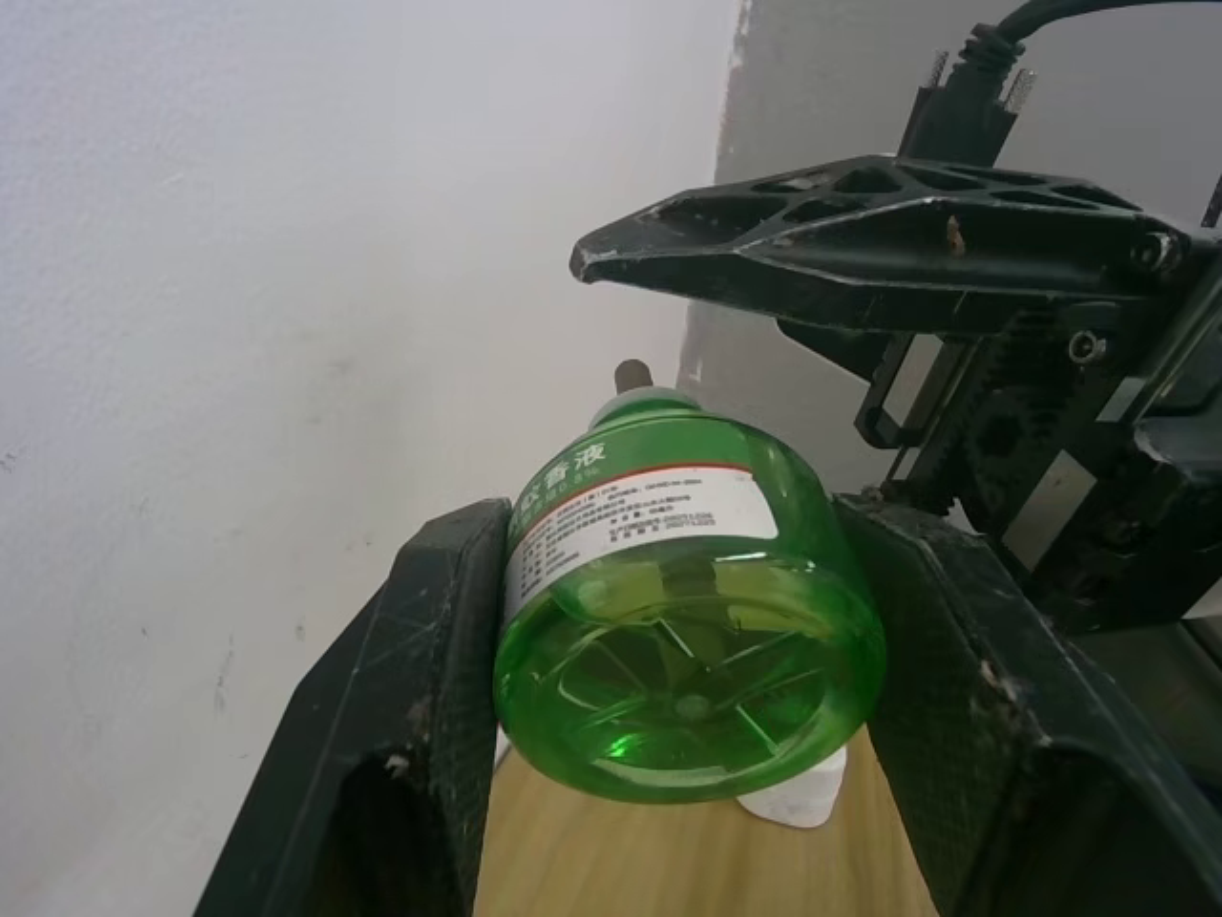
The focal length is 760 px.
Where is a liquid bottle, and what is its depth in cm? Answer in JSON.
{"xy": [678, 614], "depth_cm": 7.0}
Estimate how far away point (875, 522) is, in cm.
8.1
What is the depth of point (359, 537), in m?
0.32
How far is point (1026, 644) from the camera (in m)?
0.06
